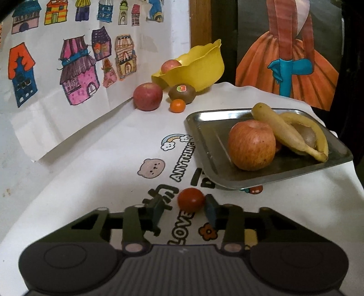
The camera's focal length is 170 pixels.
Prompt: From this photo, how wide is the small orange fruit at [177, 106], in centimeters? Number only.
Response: 3.4

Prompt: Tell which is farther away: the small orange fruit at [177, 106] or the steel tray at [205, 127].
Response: small orange fruit

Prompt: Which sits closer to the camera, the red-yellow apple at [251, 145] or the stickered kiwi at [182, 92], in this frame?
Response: red-yellow apple

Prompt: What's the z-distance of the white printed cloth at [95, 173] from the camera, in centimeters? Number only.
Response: 20.8

